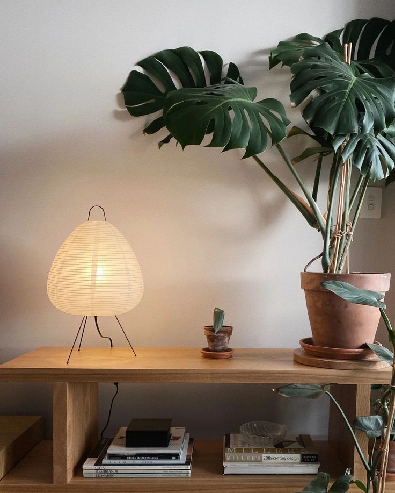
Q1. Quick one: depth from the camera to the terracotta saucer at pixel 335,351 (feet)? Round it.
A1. Looking through the camera, the terracotta saucer at pixel 335,351 is about 6 ft away.

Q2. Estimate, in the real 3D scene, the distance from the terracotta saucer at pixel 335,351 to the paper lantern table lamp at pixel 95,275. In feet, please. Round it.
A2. The distance from the terracotta saucer at pixel 335,351 to the paper lantern table lamp at pixel 95,275 is 2 ft.

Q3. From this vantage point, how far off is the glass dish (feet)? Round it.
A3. The glass dish has a depth from the camera of 7 ft.

